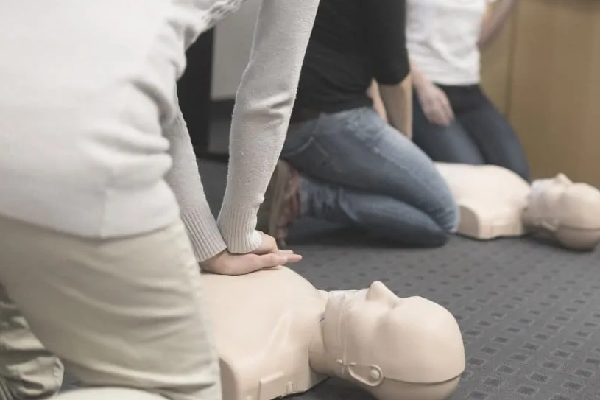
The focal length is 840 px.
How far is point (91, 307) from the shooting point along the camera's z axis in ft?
2.10

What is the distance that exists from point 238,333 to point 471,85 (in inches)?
54.3

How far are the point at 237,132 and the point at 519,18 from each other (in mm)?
1725

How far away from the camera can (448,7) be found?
2.04 metres

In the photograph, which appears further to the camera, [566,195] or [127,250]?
[566,195]

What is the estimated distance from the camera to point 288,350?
1.02 meters

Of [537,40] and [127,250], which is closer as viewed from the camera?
[127,250]

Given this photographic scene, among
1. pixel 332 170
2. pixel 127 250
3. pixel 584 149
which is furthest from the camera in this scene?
pixel 584 149

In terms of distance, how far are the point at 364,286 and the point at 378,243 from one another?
0.30 m

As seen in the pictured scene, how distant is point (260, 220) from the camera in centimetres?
165

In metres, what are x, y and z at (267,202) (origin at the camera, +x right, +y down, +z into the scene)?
(-0.06, 0.00, 1.64)

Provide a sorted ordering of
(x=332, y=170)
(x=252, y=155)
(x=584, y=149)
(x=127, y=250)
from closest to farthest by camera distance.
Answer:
(x=127, y=250) < (x=252, y=155) < (x=332, y=170) < (x=584, y=149)

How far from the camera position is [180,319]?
661 millimetres

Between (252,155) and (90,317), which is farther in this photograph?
(252,155)

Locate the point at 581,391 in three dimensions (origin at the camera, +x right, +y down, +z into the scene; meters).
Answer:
(0.36, 0.25, 1.07)

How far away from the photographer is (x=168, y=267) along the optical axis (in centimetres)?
65

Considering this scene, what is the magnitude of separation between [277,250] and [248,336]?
0.46ft

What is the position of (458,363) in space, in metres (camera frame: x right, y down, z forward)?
(0.18, 0.18, 0.95)

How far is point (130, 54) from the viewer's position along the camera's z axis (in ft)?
2.06

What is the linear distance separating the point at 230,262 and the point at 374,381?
0.76 feet

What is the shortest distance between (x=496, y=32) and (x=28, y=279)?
197 cm

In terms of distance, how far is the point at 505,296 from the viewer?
56.6 inches

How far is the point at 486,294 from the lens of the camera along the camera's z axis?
1446 mm
